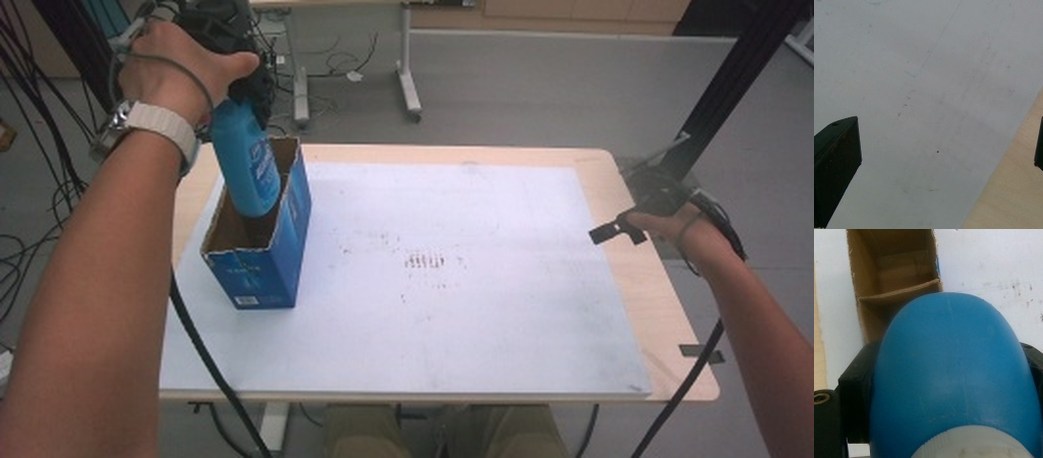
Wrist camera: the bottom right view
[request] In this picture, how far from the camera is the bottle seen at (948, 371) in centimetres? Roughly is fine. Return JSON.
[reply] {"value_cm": 7}
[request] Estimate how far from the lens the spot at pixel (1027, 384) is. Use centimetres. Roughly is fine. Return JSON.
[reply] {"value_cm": 8}
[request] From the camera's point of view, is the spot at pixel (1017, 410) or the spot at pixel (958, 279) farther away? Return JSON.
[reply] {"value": "spot at pixel (958, 279)"}
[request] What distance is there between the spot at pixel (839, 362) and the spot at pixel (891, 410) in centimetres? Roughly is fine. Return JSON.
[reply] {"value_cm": 40}
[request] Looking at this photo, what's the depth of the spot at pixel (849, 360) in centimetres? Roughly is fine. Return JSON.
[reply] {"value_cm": 43}
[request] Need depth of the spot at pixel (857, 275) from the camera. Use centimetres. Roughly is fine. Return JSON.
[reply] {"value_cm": 26}
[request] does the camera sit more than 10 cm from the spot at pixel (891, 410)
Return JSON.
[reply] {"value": false}
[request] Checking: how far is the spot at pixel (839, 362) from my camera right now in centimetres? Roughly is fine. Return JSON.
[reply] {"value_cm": 43}
